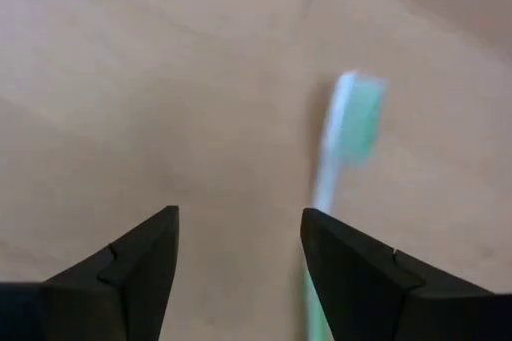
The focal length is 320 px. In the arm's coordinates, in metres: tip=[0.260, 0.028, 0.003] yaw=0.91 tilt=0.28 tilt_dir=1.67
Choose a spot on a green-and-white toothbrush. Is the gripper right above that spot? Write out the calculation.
Green-and-white toothbrush: pixel (342, 140)
Going straight down, the gripper lands at: (229, 208)
Gap right in the image ≈ 0.044 m
Gap up in the image ≈ 0.025 m
Image right, in the arm's axes = (cos(yaw), sin(yaw)) = (cos(0.91), sin(0.91)) = (0.614, 0.790)
Image up, in the arm's axes = (-sin(yaw), cos(yaw)) = (-0.790, 0.614)
Move = gap right × image right + gap up × image up = 0.044 × (0.614, 0.790) + 0.025 × (-0.790, 0.614) = (0.007, 0.050) m
Target = tip + move = (0.260, 0.028) + (0.007, 0.050) = (0.267, 0.078) m
Length of the move = √(0.007² + 0.050²) = 0.050 m
Lined up (within 0.02 m)? 0.050 ≥ 0.02, so no
